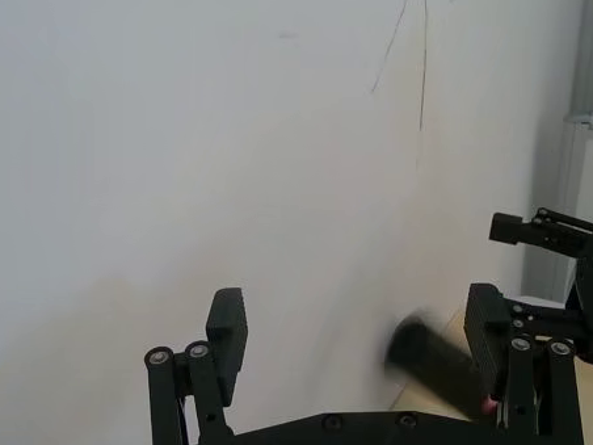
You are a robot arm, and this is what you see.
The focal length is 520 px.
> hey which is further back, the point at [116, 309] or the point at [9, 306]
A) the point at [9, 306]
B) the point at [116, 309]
B)
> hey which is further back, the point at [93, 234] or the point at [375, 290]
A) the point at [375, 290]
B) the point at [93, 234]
A)
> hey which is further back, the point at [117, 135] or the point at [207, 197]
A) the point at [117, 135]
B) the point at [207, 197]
B)
